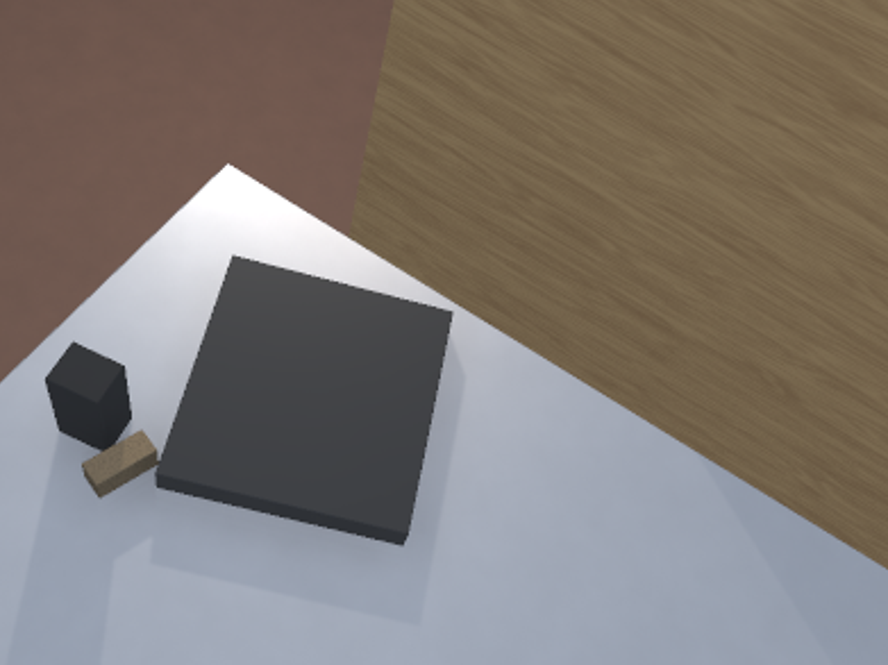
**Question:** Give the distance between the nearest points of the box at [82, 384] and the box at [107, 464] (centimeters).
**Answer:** 0.8

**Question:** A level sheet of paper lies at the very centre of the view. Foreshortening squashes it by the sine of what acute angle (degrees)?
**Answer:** 56

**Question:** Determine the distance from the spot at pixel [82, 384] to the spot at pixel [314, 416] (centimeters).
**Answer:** 19.2

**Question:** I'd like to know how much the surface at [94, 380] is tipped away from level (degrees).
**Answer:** 1

